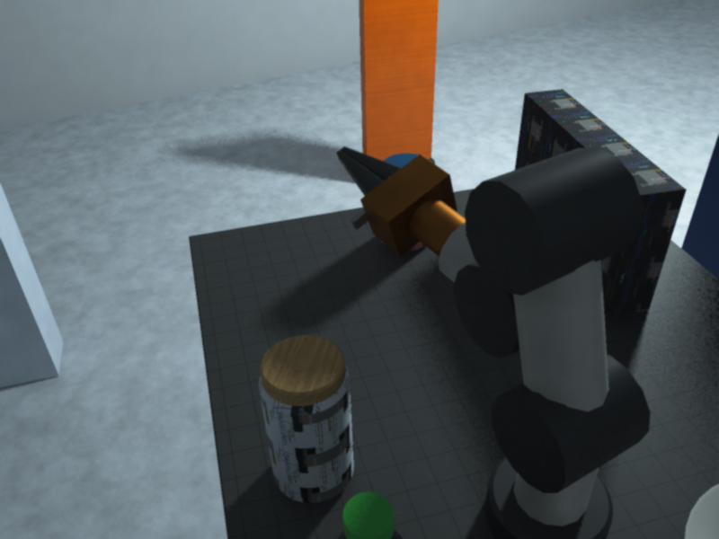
### Need to know the nearer one: the jar at (307, 417) or the surface at (706, 216).
Of the jar at (307, 417) and the surface at (706, 216), the lower depth value goes to the jar at (307, 417).

### Which has the larger distance to the camera, the surface at (267, 396) or the surface at (473, 180)?
Comparing how far the surface at (267, 396) and the surface at (473, 180) are from the camera, the farther is the surface at (473, 180).

### distance from the surface at (389, 332) to the jar at (307, 417)?
The actual distance between the surface at (389, 332) and the jar at (307, 417) is close to 26.3 centimeters.

### Tell me if the surface at (278, 481) is farther away than the surface at (529, 455).
Yep

### What distance is the surface at (389, 332) from the camera at?
Along the camera's viewing axis, the surface at (389, 332) is 75.4 centimeters out.

### What's the range from the camera to the surface at (404, 85)?
In this image, the depth of the surface at (404, 85) is roughly 223.1 centimeters.

